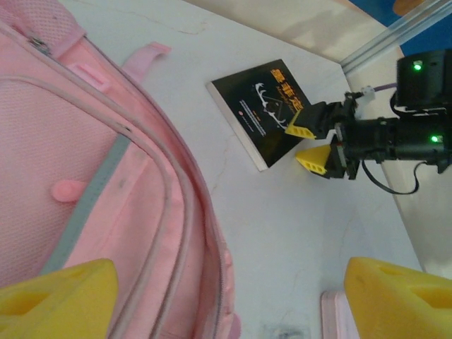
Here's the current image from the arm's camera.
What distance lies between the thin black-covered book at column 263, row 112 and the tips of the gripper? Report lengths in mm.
about 364mm
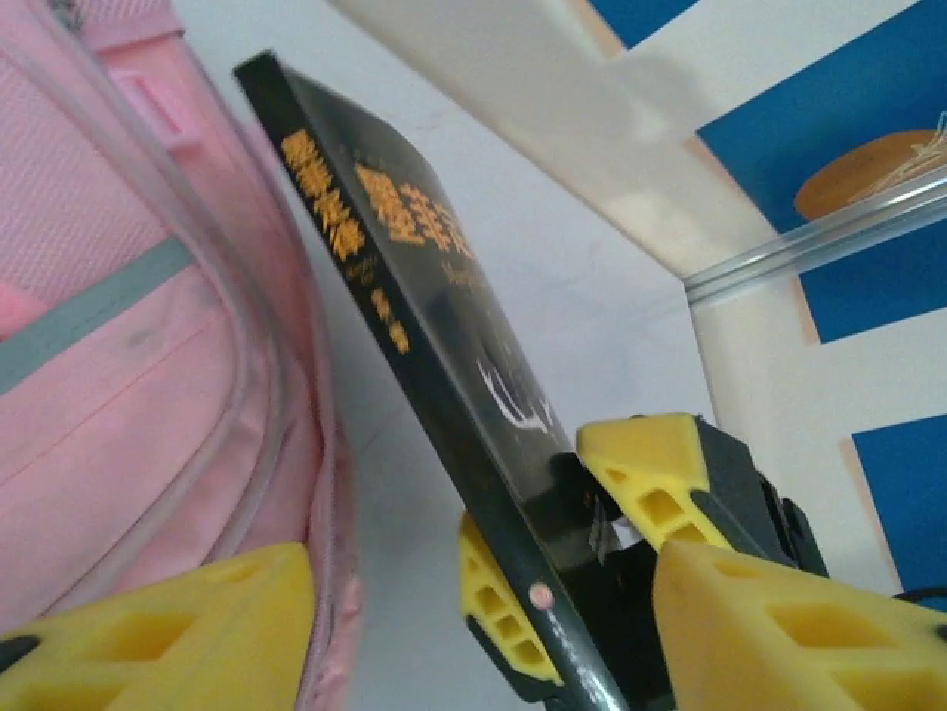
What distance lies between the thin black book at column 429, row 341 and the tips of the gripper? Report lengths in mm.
about 76mm
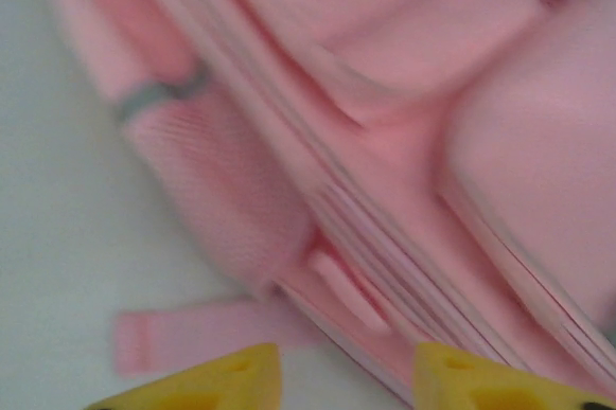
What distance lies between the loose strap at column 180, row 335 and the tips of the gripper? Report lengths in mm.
about 119mm
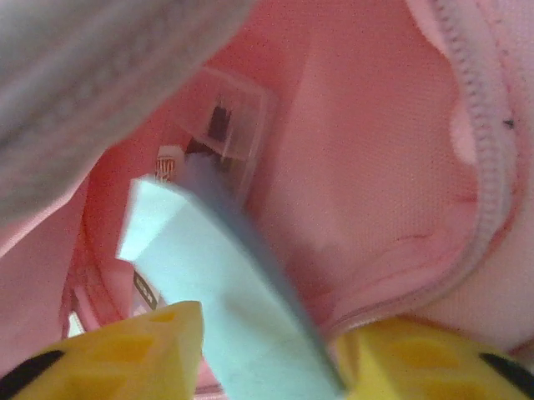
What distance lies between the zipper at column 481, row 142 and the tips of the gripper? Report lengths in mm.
about 69mm
